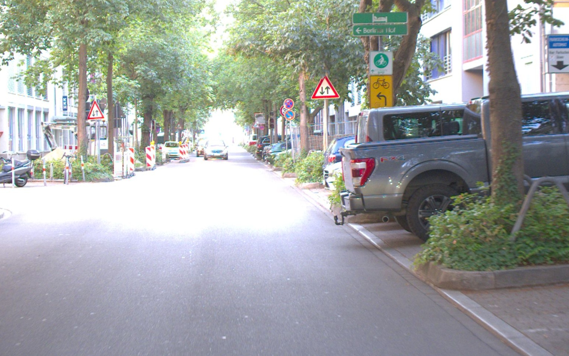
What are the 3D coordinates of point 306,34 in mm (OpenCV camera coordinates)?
(610, -3914, 34897)

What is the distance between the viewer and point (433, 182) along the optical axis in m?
17.8

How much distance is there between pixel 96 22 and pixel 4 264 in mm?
33612

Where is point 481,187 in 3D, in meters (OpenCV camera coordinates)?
(2.71, 0.12, 17.51)

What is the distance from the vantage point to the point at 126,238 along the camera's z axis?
19.0m

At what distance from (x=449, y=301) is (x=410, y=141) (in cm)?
729

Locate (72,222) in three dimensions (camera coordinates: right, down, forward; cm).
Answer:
(-385, 80, 2289)

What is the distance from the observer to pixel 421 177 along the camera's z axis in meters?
17.5

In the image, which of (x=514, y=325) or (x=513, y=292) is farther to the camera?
(x=513, y=292)

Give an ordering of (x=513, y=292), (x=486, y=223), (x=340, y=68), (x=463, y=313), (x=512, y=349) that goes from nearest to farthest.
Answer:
(x=512, y=349)
(x=463, y=313)
(x=513, y=292)
(x=486, y=223)
(x=340, y=68)

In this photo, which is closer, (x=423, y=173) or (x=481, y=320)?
(x=481, y=320)

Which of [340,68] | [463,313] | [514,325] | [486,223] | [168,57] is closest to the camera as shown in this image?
[514,325]

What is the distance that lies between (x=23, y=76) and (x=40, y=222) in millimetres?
36167

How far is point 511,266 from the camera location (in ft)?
41.5

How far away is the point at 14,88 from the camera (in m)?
65.0

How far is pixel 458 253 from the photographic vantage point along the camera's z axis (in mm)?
13027

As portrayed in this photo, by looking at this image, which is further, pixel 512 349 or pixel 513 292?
pixel 513 292

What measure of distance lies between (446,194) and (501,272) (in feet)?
16.5

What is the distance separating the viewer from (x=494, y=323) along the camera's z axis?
1050 centimetres

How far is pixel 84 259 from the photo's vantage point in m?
15.9

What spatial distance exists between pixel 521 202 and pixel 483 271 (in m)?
1.14

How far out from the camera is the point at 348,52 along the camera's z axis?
36505 millimetres

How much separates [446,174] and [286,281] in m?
5.08
